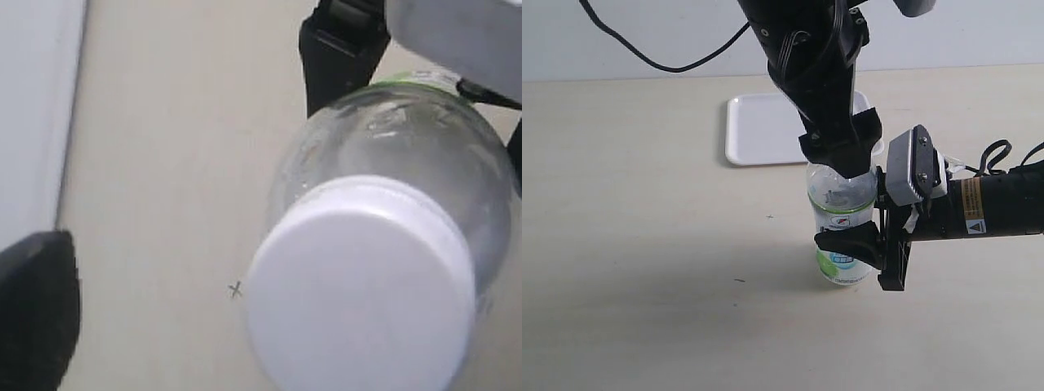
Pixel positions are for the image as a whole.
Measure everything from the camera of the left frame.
Operator: What is the Euclidean distance from the gripper fingertips to the white bottle cap at (x=360, y=305)?
Robot: 1.5 cm
